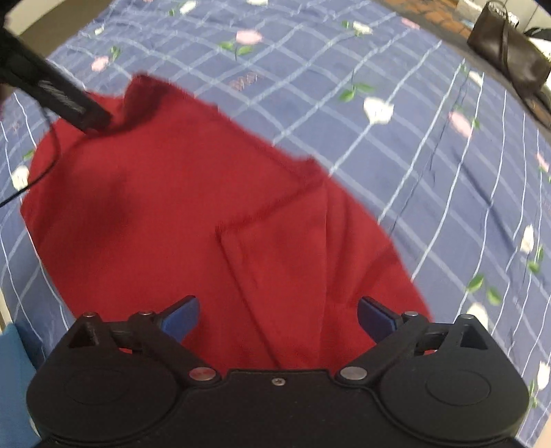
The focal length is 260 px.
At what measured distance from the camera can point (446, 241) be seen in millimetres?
245

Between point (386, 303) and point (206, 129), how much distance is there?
259mm

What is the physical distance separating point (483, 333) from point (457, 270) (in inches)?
8.23

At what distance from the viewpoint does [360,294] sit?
0.216 meters

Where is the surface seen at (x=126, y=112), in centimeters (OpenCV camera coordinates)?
(-18.3, -15.0, 24.2)

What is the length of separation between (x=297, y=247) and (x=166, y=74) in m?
0.337

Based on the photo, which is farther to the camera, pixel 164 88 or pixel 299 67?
pixel 299 67

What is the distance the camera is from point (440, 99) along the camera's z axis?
311 millimetres

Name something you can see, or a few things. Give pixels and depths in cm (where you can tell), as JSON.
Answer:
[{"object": "dark handbag", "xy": [510, 52]}, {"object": "flowered sheet", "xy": [430, 155], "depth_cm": 28.1}, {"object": "thin cable", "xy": [58, 148]}]

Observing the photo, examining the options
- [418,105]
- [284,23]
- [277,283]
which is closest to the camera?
[277,283]

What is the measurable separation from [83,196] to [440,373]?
32.7cm

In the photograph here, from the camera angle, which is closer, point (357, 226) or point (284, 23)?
point (357, 226)

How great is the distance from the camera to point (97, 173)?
236 mm

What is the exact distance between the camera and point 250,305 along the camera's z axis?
0.681ft

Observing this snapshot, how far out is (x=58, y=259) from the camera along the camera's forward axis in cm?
20.3

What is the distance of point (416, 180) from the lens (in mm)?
270

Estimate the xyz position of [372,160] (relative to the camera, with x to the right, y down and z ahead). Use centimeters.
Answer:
(10.8, -8.9, 27.3)

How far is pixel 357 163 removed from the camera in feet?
0.888
